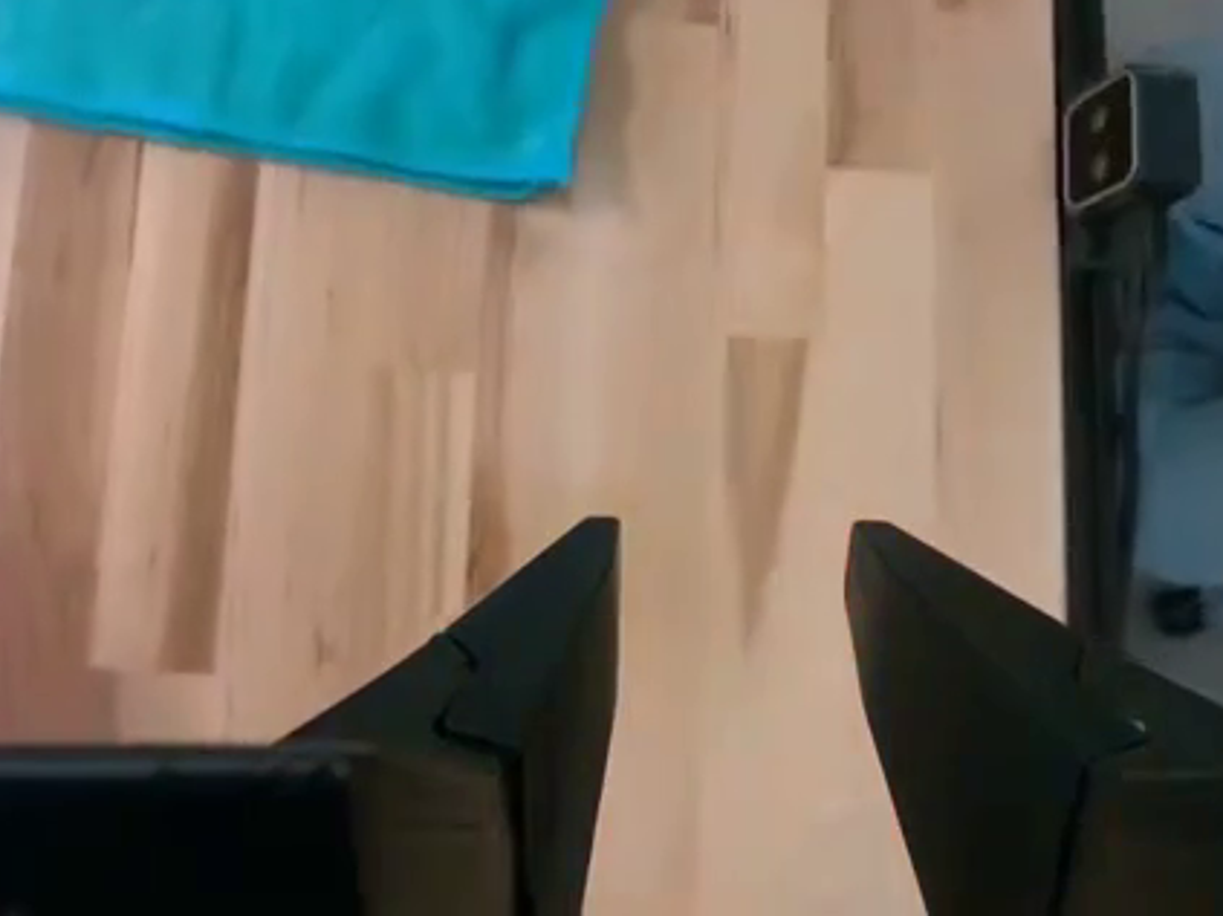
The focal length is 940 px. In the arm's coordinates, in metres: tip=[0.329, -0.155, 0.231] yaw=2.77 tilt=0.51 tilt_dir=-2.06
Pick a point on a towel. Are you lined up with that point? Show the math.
Towel: pixel (229, 7)
Where the gripper would land: (654, 556)
Offset right in the picture ~ -0.166 m
Offset up in the picture ~ 0.211 m
Picture right, in the arm's axes = (cos(yaw), sin(yaw)) = (cos(2.77), sin(2.77)) = (-0.932, 0.363)
Picture up, in the arm's axes = (-sin(yaw), cos(yaw)) = (-0.363, -0.932)
Move = offset right * picture right + offset up * picture up = -0.166 * (-0.932, 0.363) + 0.211 * (-0.363, -0.932) = (0.078, -0.257) m
Target = tip + move = (0.329, -0.155) + (0.078, -0.257) = (0.407, -0.412) m
Distance to move = sqrt(0.078**2 + (-0.257)**2) = 0.269 m
Lined up (within 0.02 m)? 0.269 >= 0.02, so no
